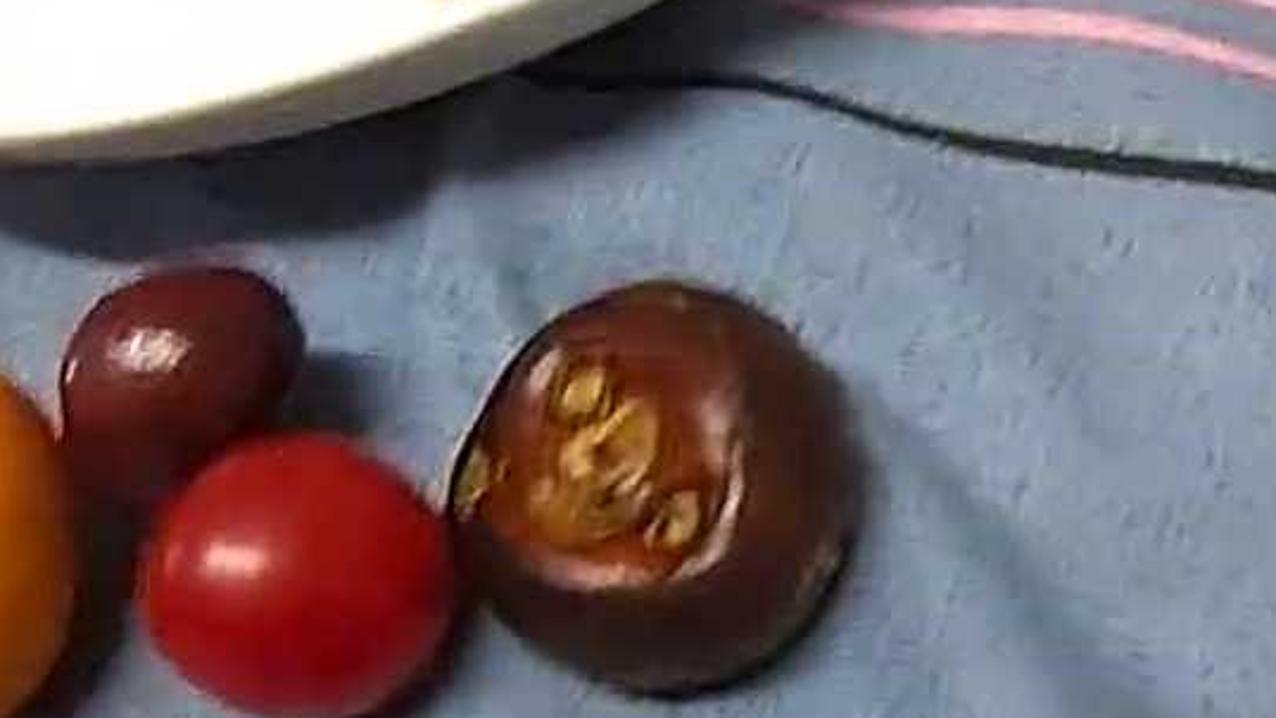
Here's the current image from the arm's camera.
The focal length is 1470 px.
One person says the red round fruit at 293,583 is left of the dark brown fruit at 649,498 in the camera view; another says right. Which word did the mistaken person use: left or right?
Answer: right
Which edge of the image, left or right, should be trimmed inward to remove the red round fruit at 293,583 while keeping the dark brown fruit at 649,498?
Answer: left
